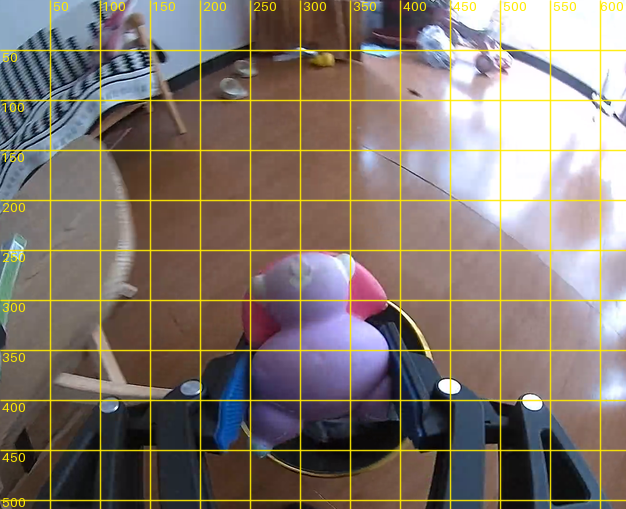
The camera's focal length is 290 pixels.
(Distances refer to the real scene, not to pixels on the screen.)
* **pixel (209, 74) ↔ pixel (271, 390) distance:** 215.8 centimetres
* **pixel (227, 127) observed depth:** 113.1 centimetres
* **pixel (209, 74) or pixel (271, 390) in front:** pixel (271, 390)
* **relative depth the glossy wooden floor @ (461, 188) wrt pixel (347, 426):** 38.8 centimetres
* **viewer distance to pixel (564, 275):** 59.3 centimetres
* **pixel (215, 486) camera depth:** 43.0 centimetres
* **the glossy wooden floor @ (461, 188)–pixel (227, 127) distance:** 95.5 centimetres
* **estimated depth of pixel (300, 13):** 141.4 centimetres
